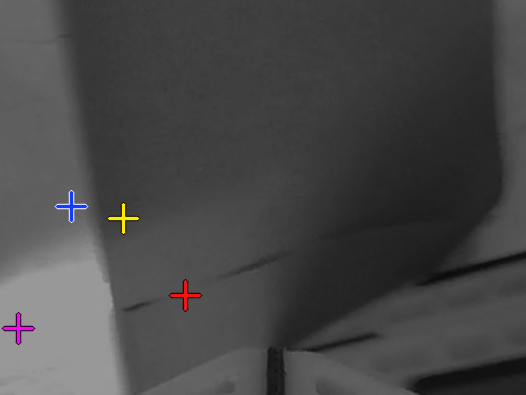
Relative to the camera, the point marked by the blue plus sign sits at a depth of 0.109m.
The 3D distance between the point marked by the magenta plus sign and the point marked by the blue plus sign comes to 0.022m.
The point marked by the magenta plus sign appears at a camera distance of 0.112m.
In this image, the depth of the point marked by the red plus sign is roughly 0.127m.
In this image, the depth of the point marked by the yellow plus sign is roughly 0.115m.
